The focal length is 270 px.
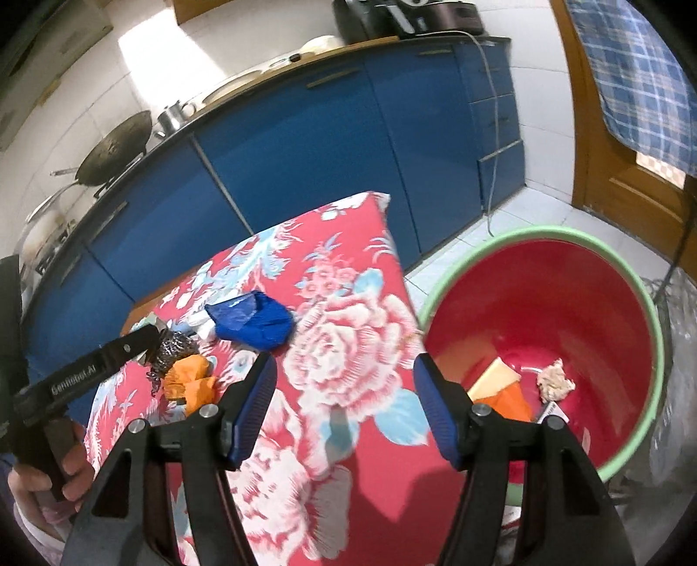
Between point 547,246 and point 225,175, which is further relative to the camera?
point 225,175

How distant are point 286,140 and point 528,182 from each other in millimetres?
1200

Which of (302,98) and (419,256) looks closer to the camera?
(302,98)

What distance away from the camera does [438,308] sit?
9.59 inches

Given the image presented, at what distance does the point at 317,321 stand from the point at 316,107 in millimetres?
567

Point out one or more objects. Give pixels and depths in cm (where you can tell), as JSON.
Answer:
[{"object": "blue bag", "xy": [254, 323], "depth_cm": 21.9}, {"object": "red bin", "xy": [627, 288]}, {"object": "yellow card", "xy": [495, 377], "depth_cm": 35.8}, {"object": "orange scrap", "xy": [509, 401], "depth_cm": 31.2}, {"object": "crumpled tissue", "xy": [554, 385], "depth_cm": 28.7}]

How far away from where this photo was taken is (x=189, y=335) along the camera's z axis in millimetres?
294

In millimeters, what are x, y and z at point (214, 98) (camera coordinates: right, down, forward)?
(-389, -559, 565)

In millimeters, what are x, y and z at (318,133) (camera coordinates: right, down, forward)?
(-72, -387, 582)

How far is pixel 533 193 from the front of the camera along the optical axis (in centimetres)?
103.7

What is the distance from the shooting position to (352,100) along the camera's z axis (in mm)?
568

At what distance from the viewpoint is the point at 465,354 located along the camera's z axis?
0.338 meters

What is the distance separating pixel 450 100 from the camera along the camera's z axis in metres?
0.678

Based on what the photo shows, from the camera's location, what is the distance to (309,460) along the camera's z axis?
0.148 metres

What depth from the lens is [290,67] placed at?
44.9 cm

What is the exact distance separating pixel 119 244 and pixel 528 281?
800 mm

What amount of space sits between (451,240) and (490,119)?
545 mm
